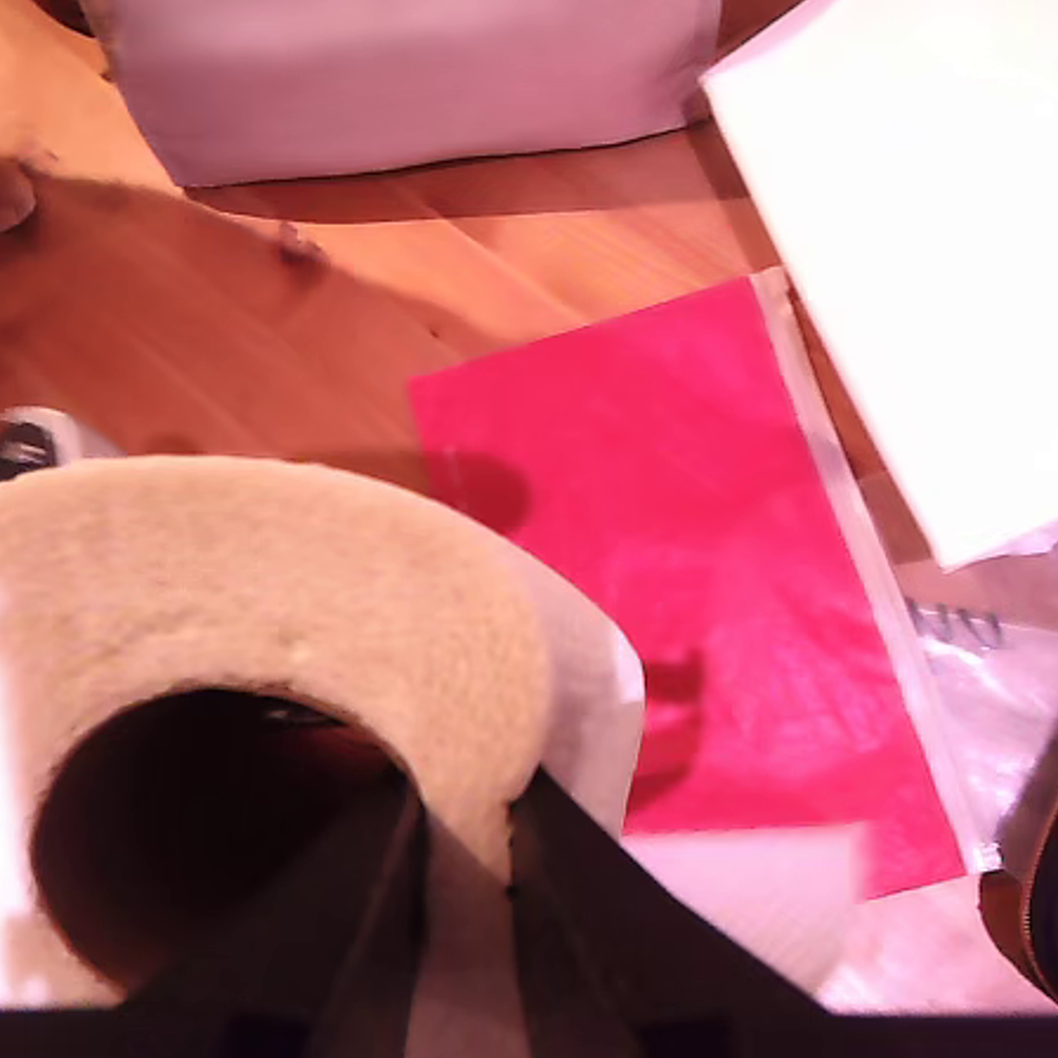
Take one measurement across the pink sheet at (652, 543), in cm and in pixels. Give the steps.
Actual size ≈ 22.3 cm
Edge pixels: (575, 334), (758, 828)
Size in the image = √((758 - 575)² + (828 - 334)²) = 527 px
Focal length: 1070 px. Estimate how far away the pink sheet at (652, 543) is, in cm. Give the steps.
Depth = focal length × actual size / size in the image = 1070 × 22.3 / 527 = 45.3 cm
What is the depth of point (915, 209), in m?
0.390
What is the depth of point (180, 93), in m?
0.465
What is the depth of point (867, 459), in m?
0.439
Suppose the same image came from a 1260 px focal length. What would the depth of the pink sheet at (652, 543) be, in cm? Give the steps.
Depth = focal length × actual size / size in the image = 1260 × 22.3 / 527 = 53.3 cm
